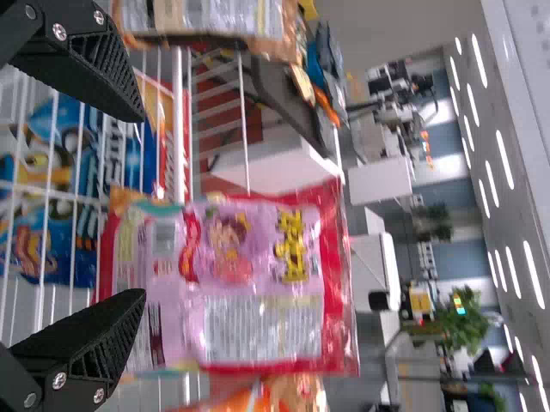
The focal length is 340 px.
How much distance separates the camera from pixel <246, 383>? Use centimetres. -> 29.3 centimetres
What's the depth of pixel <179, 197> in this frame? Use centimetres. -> 40.8 centimetres
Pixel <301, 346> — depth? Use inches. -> 11.6 inches
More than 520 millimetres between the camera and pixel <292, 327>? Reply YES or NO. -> NO
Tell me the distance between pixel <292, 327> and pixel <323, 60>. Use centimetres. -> 146.0 centimetres
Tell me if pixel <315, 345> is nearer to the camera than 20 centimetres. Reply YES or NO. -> NO
